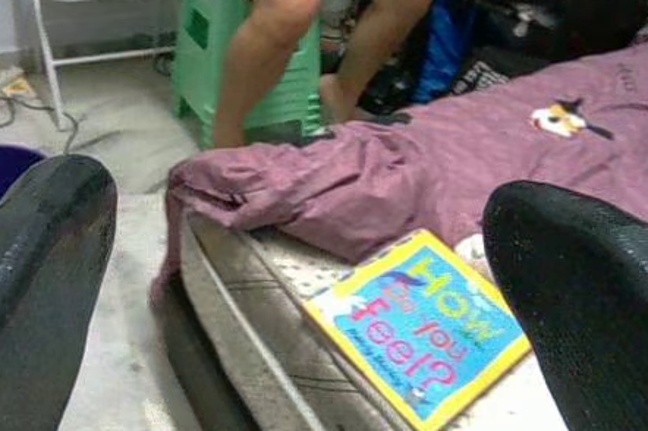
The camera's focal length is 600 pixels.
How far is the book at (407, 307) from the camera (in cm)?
57.3
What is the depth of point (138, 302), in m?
1.10
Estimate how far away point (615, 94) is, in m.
1.03
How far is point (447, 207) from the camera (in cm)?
68.4
